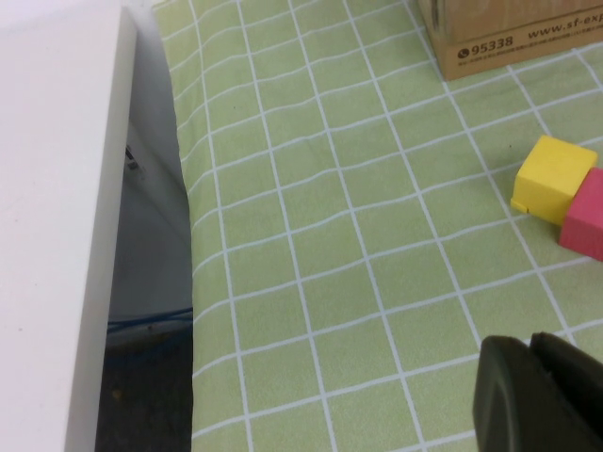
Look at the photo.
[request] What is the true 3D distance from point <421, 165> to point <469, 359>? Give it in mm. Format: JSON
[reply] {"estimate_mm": 145}
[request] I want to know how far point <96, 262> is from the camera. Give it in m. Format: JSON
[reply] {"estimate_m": 0.431}
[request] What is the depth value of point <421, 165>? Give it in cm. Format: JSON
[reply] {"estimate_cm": 40.8}
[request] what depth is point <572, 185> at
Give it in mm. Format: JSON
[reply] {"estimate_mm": 331}
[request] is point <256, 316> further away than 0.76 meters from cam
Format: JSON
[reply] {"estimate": false}
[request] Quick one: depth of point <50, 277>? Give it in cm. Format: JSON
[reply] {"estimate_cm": 42.2}
